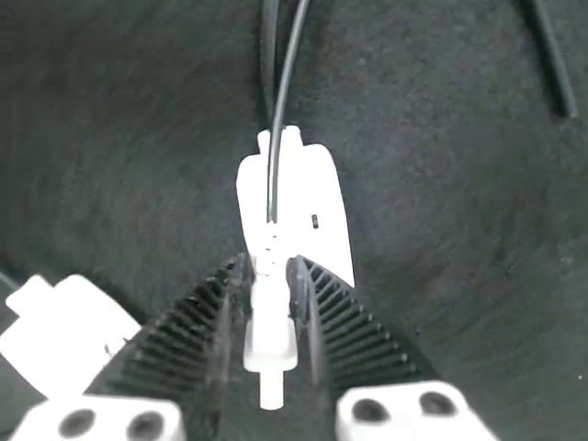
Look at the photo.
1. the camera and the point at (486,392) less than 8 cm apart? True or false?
False
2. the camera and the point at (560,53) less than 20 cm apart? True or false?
True
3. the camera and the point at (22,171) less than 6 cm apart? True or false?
False
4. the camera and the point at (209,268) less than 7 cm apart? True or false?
False
